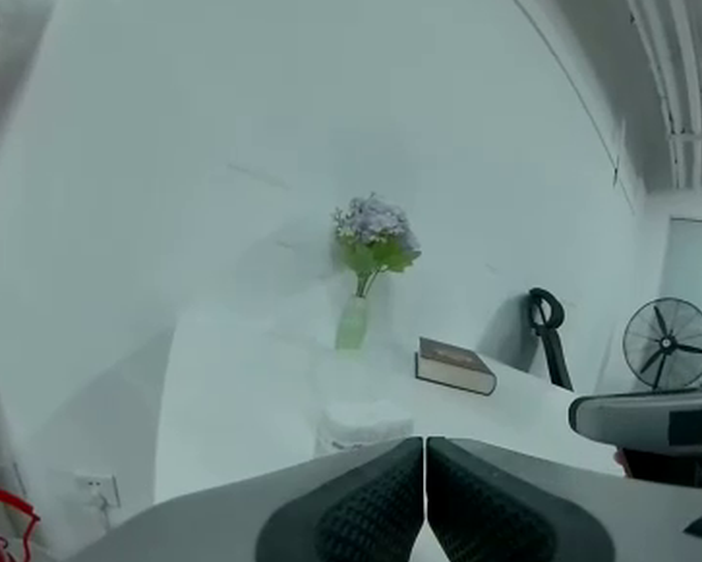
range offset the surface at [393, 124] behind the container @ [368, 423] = 49.5 cm
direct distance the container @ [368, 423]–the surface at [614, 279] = 255.6 cm
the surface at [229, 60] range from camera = 50.8 cm
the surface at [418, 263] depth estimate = 78.7 cm
